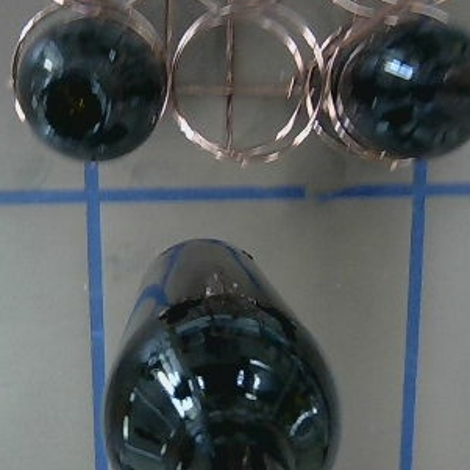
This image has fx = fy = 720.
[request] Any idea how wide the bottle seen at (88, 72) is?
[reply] 7.1 cm.
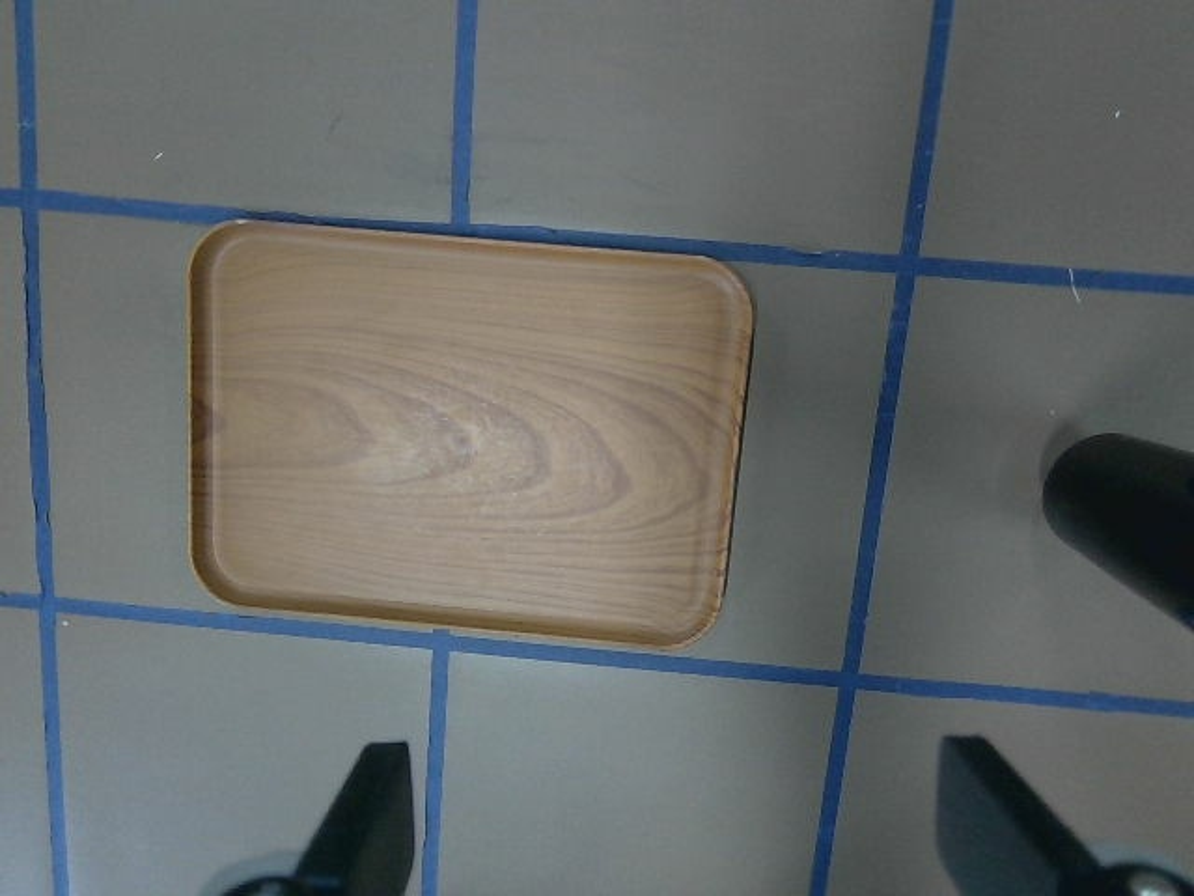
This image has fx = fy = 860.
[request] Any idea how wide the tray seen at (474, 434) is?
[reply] 30.7 cm.
